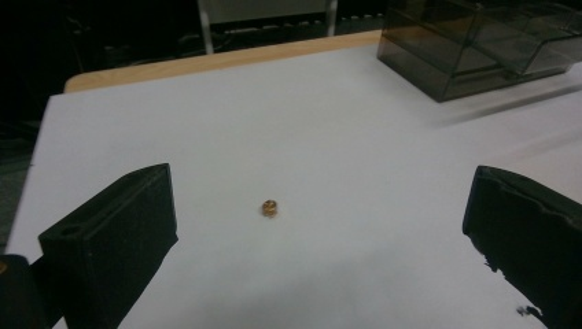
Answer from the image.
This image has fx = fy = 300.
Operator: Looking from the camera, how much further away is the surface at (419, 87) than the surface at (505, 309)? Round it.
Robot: 19 cm.
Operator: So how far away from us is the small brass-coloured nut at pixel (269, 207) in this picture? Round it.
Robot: 23 cm.
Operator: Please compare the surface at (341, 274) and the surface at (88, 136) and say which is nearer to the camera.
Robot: The surface at (341, 274).
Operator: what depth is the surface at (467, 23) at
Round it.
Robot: 29 cm.
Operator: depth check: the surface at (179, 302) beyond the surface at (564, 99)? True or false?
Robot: False.
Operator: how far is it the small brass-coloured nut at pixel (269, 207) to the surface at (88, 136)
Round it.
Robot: 22 cm.
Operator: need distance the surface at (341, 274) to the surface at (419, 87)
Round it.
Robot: 28 cm.
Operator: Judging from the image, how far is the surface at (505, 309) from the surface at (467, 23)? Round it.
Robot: 26 cm.
